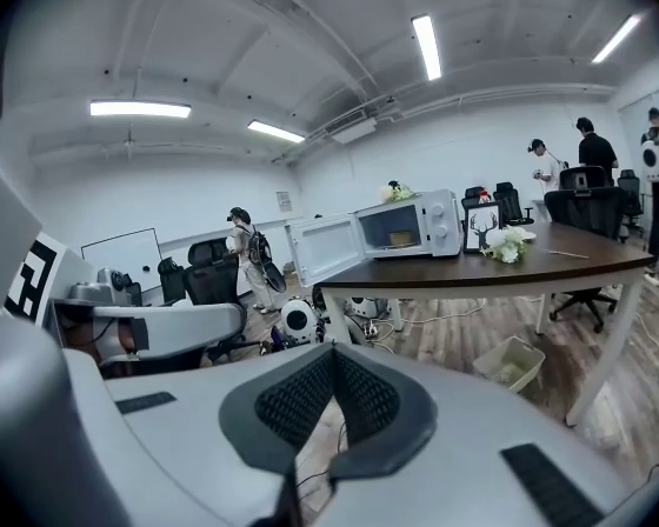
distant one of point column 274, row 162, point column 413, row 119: point column 274, row 162
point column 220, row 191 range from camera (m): 3.12
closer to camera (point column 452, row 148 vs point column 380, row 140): point column 452, row 148
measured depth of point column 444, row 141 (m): 2.64
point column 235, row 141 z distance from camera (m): 3.02
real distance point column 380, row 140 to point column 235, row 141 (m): 3.09
